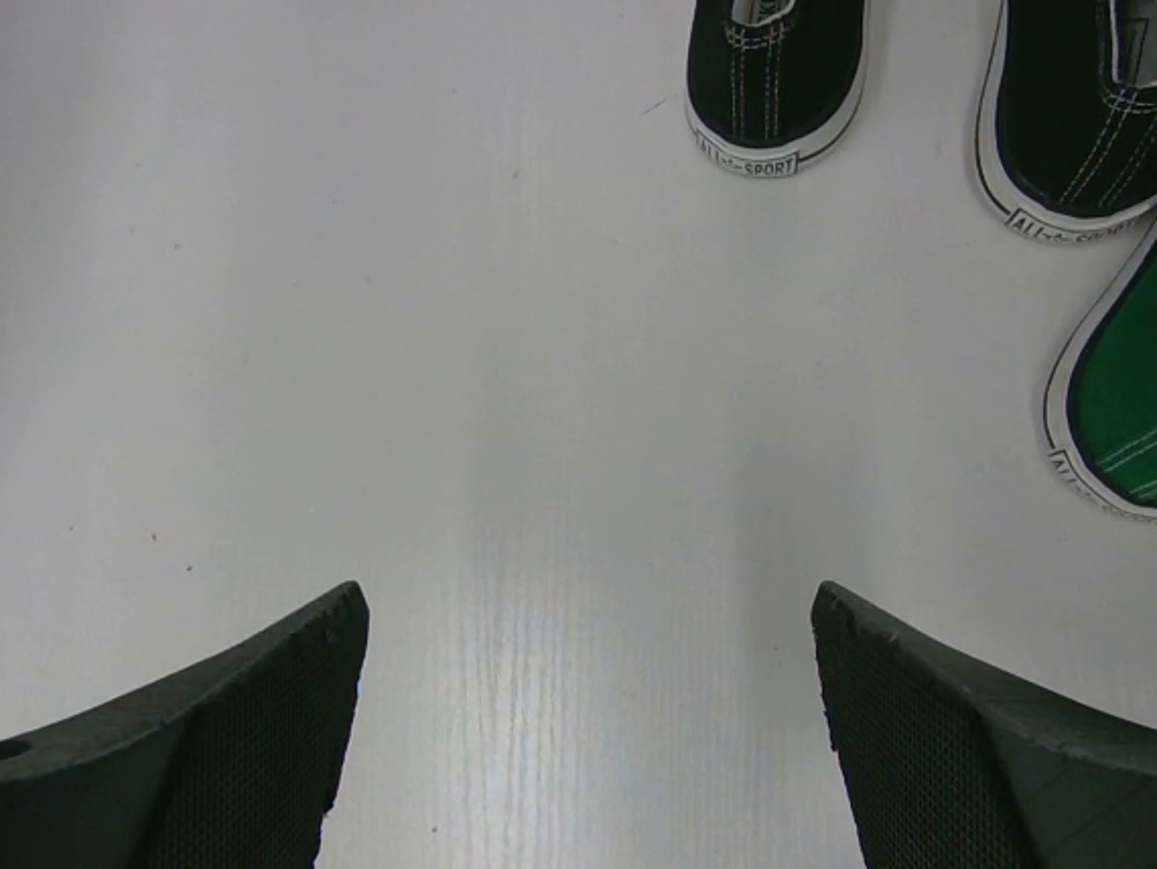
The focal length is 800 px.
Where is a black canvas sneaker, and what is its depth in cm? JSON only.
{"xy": [776, 65], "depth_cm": 24.4}
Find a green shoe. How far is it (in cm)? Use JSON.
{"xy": [1147, 394], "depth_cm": 21.1}
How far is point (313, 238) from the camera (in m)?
0.349
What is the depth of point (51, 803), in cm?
6.3
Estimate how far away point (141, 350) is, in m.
0.362
